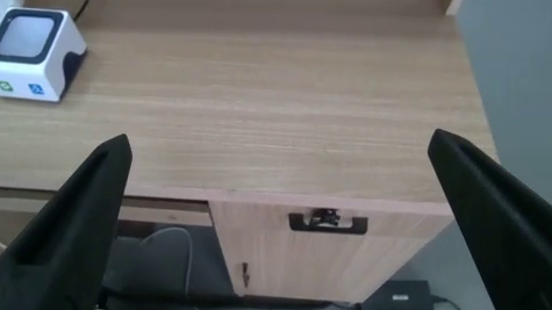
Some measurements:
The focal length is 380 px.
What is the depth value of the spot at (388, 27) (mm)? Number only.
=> 615
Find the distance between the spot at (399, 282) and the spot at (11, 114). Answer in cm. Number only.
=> 103
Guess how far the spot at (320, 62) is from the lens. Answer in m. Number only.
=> 0.57
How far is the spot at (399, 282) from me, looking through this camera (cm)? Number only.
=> 111
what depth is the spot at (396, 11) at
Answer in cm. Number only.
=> 64
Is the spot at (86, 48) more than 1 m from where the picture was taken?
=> Nope
